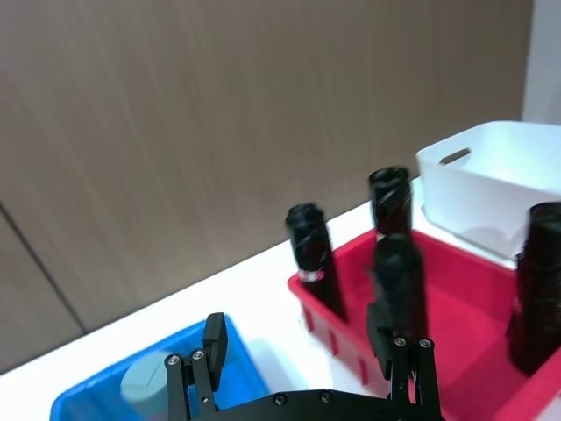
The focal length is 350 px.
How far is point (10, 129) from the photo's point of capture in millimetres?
388

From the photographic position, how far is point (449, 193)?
488 millimetres

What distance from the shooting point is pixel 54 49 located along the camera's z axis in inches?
15.18

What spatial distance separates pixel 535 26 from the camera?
0.721 metres

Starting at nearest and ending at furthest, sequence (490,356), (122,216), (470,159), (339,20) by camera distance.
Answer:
(490,356), (122,216), (339,20), (470,159)

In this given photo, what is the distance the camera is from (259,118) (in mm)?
522

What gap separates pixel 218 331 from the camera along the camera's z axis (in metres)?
0.168

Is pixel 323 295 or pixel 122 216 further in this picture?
pixel 122 216

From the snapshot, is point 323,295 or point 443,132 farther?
point 443,132

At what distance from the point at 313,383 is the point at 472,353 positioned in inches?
6.45

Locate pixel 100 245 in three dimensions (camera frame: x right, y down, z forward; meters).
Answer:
(-0.249, 0.054, 0.470)

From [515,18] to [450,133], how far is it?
262 millimetres

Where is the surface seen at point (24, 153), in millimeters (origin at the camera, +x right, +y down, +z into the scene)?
(-301, -61, 401)

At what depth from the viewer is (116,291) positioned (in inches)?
19.64

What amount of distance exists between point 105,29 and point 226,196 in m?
0.265

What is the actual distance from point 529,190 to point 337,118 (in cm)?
30.5

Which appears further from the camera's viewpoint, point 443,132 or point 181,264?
point 443,132

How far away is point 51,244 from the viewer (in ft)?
1.447

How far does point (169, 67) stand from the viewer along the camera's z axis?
44.5 centimetres

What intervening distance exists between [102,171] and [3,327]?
9.40 inches

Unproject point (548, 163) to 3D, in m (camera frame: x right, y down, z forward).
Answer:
(0.414, -0.065, 0.532)

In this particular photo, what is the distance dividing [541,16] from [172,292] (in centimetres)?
89.6

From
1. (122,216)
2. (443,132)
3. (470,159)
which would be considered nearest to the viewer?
(122,216)
